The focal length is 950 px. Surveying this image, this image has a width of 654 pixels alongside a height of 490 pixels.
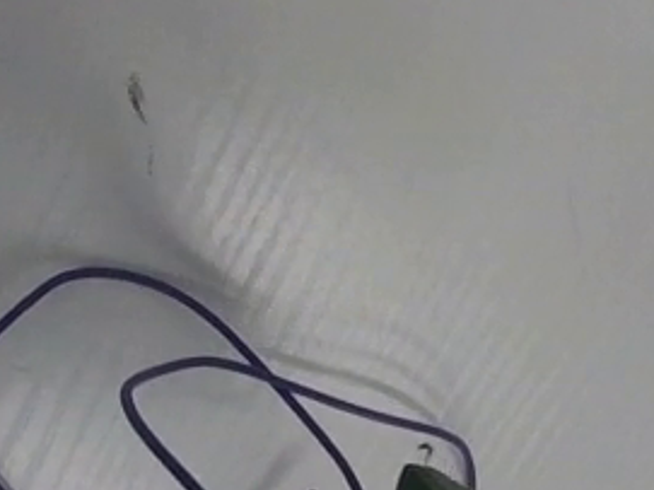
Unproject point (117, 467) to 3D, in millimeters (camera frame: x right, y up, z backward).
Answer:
(-41, -43, -175)

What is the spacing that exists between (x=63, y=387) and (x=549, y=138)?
10.5 cm

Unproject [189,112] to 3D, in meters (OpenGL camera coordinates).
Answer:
(-0.024, 0.023, -0.165)

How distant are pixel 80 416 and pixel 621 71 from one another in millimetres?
123

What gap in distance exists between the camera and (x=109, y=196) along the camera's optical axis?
0.533ft

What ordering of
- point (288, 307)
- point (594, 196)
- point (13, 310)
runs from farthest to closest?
point (594, 196)
point (288, 307)
point (13, 310)

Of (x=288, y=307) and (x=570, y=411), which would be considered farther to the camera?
(x=570, y=411)

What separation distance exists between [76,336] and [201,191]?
0.04 meters

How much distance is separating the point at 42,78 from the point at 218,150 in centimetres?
3.3

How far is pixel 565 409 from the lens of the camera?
21.3 cm

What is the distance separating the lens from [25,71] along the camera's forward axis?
0.500 ft

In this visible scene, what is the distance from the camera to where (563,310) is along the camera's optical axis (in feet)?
0.68

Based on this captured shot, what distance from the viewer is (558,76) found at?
191mm

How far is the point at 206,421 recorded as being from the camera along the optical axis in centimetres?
18.0

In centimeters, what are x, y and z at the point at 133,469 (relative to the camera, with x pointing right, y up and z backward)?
(-3.8, -4.4, -17.7)

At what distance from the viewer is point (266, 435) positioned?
0.610ft

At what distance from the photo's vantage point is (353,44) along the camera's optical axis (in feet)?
0.57

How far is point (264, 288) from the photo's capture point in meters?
0.18

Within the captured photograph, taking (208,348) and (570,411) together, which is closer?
(208,348)

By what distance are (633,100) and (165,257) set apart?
0.319ft

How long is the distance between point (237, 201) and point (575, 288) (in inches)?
3.03

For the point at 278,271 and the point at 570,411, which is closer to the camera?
the point at 278,271

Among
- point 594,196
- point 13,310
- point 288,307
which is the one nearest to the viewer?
point 13,310
